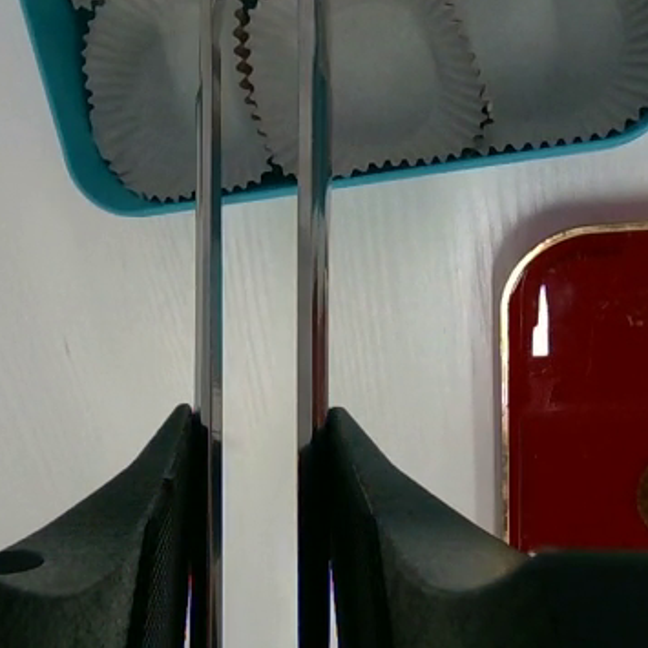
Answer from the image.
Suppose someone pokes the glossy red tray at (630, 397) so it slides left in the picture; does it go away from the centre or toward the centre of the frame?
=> toward the centre
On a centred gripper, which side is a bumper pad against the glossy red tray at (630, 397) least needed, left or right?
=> left
